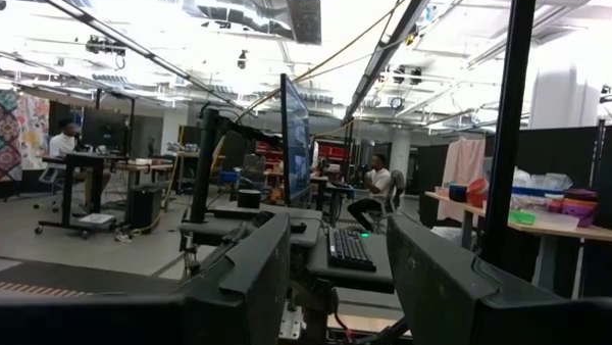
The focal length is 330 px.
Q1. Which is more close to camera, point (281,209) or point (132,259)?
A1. point (281,209)

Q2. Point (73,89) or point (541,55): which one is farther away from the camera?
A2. Farther: point (73,89)

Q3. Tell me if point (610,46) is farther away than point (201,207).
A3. Yes.

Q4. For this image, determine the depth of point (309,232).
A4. Point (309,232) sits about 1.16 m away.

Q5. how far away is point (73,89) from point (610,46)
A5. Best guess: 7.22 m.

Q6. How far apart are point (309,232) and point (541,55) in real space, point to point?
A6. That's roughly 3.83 m.

